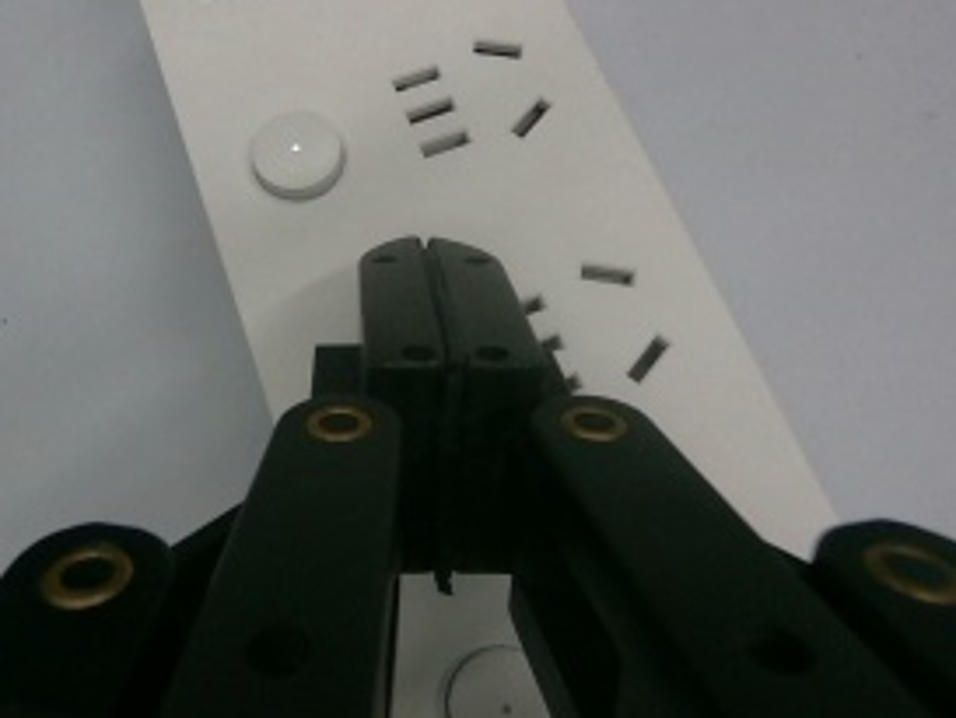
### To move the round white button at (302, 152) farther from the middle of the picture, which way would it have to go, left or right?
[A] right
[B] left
[B] left

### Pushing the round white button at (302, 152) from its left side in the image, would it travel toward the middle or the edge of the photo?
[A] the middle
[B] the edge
[A] the middle

